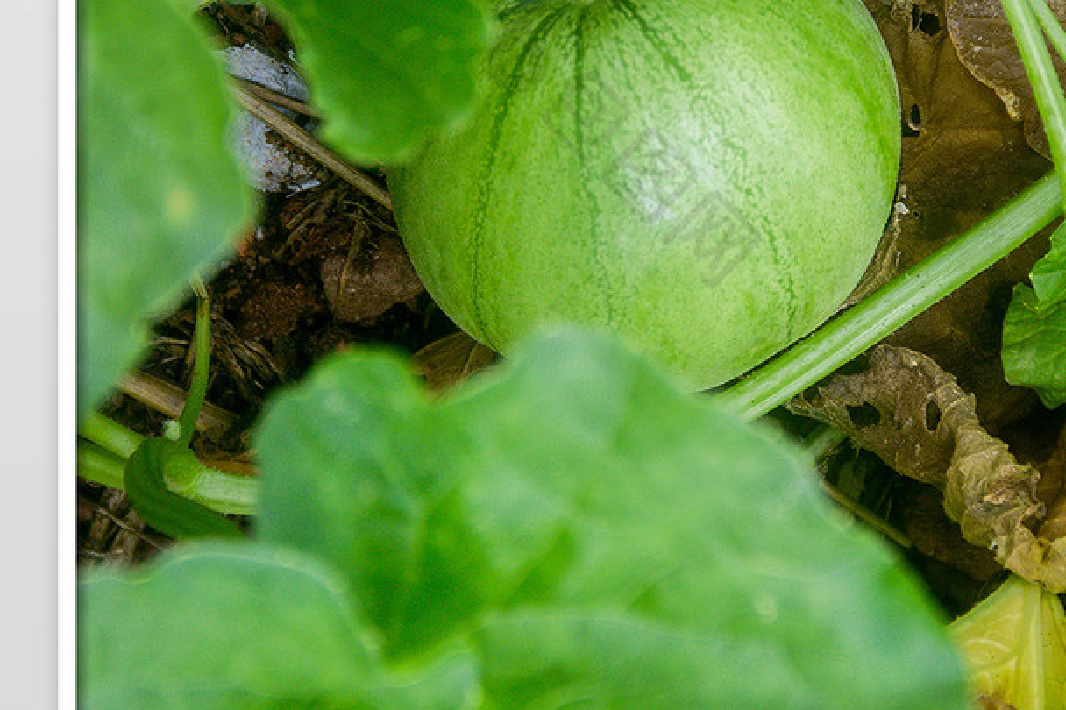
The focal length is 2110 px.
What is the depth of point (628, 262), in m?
0.50
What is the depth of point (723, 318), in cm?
50.7
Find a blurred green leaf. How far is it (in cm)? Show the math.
Pixel: (526, 672)
Edge pixels: (92, 679), (961, 672)
Size in pixels = sqrt((961 - 92)^2 + (679 - 672)^2) = 869 px
Physical size: about 17.1 cm
Depth = focal length * physical size / size in pixels = 2110 * 17.1 / 869 = 41.5 cm
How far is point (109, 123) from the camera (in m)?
0.41
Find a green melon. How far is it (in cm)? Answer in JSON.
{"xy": [661, 135], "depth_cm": 49.8}
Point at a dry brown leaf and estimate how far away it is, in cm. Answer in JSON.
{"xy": [952, 181], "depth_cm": 61.6}
